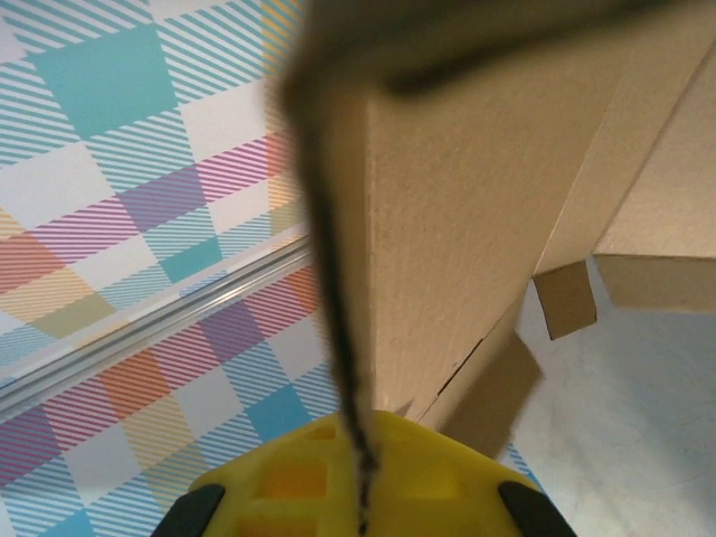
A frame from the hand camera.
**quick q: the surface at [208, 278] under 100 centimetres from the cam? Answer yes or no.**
Yes.

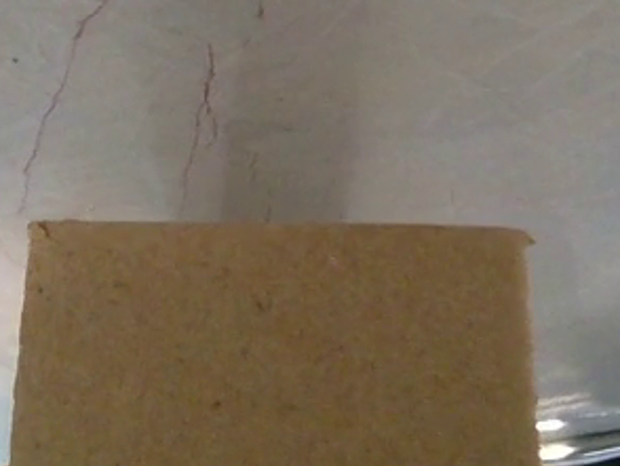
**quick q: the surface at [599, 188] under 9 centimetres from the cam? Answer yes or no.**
No.

